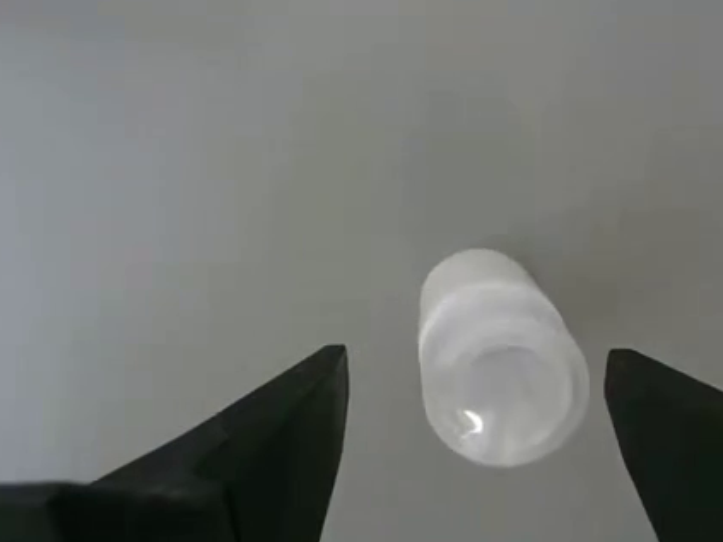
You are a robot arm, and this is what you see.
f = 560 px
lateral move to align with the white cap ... 0.4 centimetres right
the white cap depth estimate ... 10.8 centimetres
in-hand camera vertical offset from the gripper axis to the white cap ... 0.2 centimetres up
